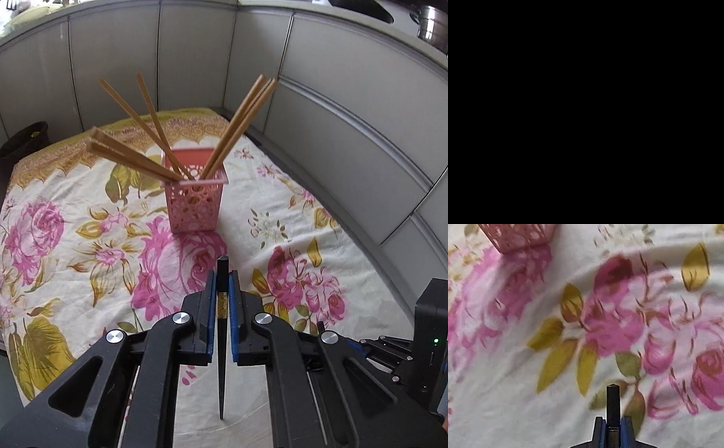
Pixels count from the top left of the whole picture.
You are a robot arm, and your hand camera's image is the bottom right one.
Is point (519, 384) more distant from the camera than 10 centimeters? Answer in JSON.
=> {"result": true}
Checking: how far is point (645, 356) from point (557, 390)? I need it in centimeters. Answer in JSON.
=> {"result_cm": 6.4}
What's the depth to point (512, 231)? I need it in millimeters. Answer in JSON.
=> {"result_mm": 255}
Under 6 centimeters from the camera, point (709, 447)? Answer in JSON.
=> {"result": false}
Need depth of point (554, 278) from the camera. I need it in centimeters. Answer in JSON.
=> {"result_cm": 23.1}
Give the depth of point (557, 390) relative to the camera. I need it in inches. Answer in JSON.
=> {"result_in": 6.8}
